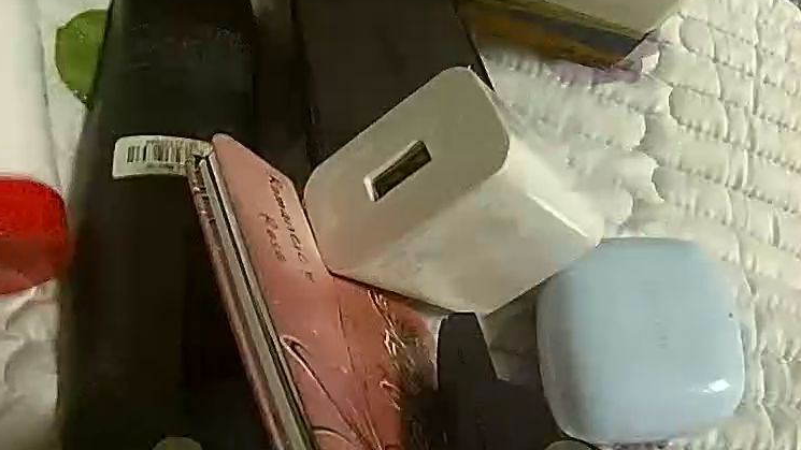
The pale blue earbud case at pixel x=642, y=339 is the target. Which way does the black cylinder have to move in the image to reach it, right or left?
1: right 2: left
1
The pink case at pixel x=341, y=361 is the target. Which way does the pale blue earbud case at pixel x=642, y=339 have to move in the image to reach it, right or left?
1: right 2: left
2
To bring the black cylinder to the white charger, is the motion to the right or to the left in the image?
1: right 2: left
1
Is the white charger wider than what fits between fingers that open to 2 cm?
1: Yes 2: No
1
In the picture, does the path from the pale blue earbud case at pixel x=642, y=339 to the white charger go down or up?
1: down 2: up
2
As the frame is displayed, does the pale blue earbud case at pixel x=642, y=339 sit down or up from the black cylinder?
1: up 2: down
2
